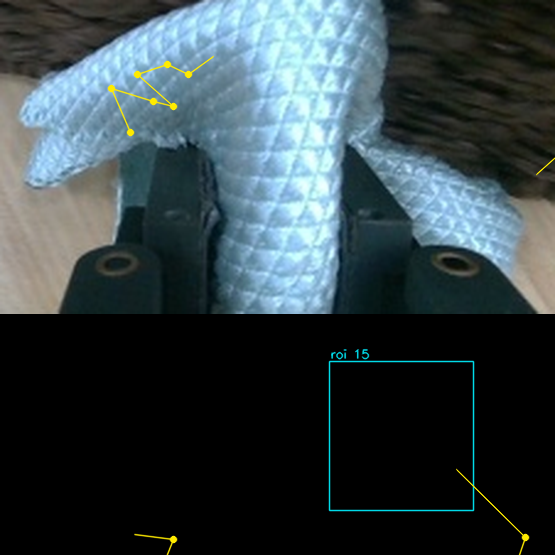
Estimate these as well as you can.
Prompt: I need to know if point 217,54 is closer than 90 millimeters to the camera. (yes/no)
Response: Yes

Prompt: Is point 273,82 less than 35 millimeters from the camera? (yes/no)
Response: No

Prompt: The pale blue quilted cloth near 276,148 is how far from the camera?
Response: Approximately 72 millimeters

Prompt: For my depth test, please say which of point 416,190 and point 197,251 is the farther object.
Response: Point 416,190

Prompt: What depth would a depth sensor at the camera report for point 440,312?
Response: Approximately 64 millimeters

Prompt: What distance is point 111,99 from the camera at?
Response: Approximately 82 millimeters

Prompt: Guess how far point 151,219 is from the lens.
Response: Approximately 71 millimeters

